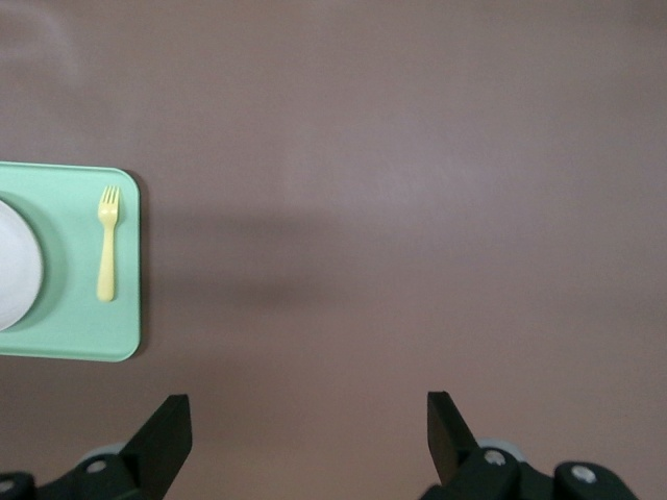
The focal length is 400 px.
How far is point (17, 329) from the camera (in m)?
0.564
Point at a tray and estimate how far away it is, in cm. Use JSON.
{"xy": [68, 323], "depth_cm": 56.0}
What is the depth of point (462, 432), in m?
0.117
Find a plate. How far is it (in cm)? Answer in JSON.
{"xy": [22, 271], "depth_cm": 55.1}
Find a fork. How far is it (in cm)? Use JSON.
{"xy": [107, 210], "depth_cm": 53.3}
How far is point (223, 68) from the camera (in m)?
0.513
